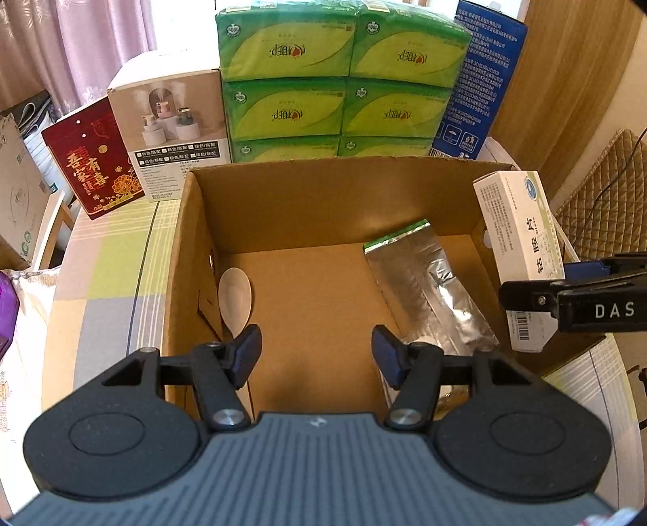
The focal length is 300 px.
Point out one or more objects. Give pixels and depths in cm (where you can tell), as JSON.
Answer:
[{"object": "white spoon", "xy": [235, 295], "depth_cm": 29.4}, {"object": "silver foil pouch", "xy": [433, 291]}, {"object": "red gift box", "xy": [93, 158], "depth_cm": 28.2}, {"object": "open cardboard box", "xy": [324, 206], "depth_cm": 29.5}, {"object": "white humidifier box", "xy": [174, 121], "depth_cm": 28.4}, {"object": "checked tablecloth", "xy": [105, 283], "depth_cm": 30.3}]

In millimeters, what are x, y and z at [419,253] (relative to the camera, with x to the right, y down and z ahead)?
(109, -4, 311)

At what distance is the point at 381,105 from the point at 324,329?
0.258m

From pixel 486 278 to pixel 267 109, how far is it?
335 millimetres

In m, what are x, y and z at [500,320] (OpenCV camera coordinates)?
(0.222, 0.076, 0.311)

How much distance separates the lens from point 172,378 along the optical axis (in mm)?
87

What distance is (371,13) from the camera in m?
0.215

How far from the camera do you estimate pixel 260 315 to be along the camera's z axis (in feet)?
0.984

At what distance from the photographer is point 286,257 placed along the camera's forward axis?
1.113ft

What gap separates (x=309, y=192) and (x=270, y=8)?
18.5cm

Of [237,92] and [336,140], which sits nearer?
[237,92]

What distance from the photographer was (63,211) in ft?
2.853

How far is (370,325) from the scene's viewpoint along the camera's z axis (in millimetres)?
302

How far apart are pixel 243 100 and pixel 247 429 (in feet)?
1.024

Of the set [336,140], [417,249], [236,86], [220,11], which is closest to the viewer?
[220,11]

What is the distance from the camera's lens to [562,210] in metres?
0.704

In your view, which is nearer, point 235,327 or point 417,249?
point 235,327

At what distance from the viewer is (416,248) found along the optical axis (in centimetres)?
31.7
